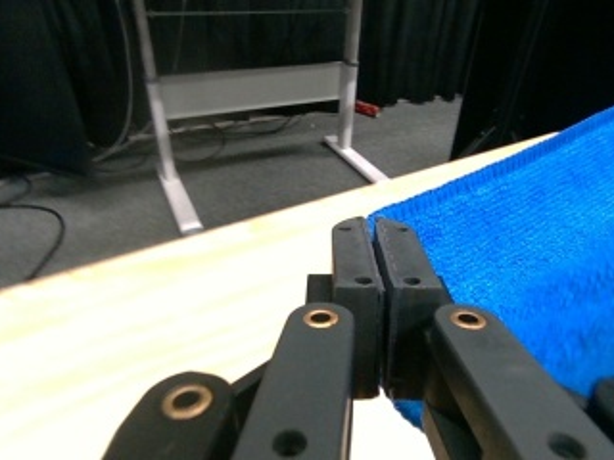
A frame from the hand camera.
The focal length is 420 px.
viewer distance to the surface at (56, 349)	0.26 meters
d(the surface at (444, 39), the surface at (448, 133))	0.61 meters
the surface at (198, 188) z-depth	1.55 meters
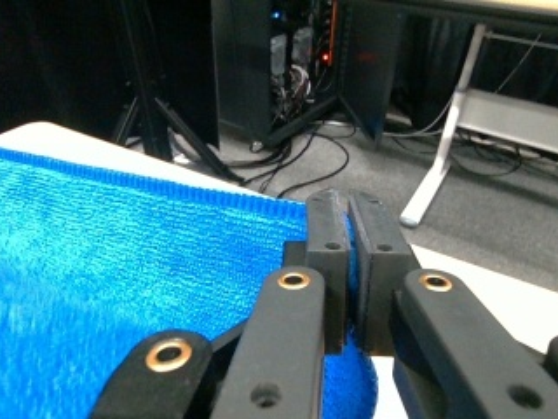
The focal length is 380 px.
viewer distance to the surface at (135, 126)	1.47 meters
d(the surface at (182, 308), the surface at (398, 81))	1.85 meters
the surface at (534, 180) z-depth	1.51 meters
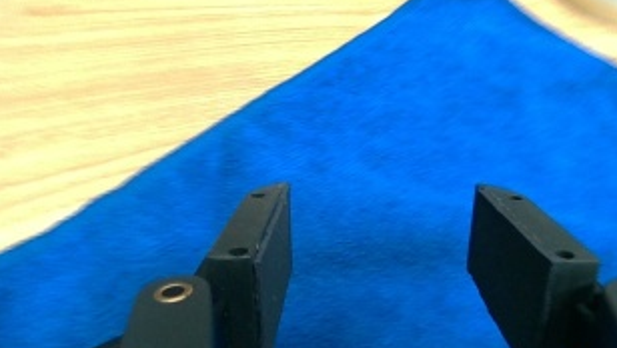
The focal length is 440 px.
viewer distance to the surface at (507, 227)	0.08 meters
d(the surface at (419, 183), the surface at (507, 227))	0.09 meters
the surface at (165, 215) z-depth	0.16 meters
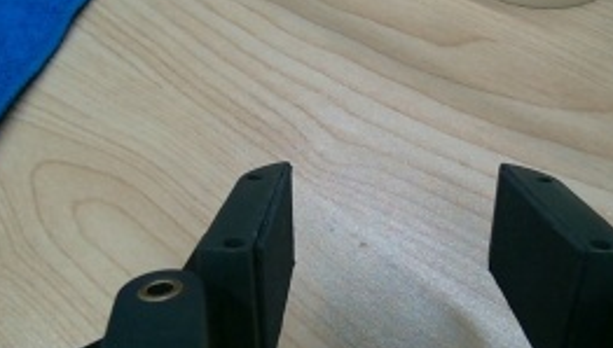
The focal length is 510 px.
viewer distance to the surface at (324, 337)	0.12 meters
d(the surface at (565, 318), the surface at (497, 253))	0.03 meters
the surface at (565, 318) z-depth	0.07 meters
